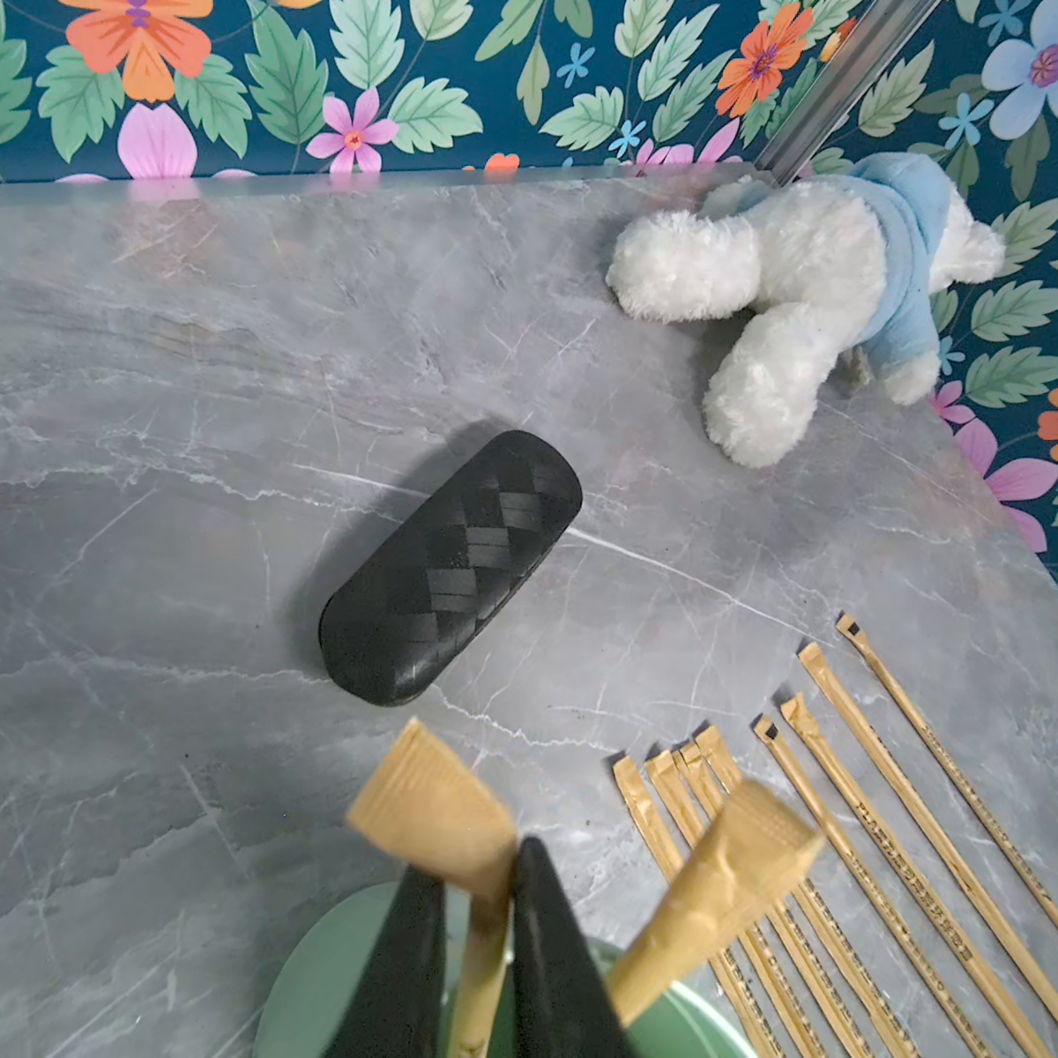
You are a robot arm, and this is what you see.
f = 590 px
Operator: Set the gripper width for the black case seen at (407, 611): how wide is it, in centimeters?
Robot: approximately 5.7 centimeters
